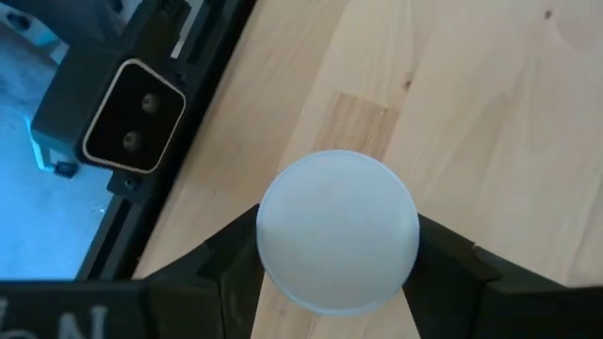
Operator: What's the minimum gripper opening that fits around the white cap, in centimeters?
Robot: Something like 4.4cm.
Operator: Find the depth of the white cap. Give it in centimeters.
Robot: Roughly 8.0cm from the viewpoint.
